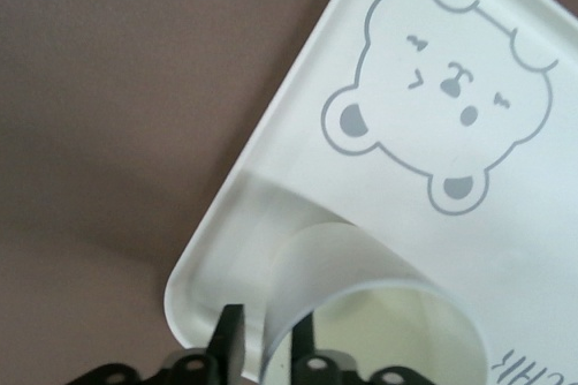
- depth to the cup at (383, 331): 202 millimetres.
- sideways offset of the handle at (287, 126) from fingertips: No handle visible.
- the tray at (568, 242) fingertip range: 170 millimetres.
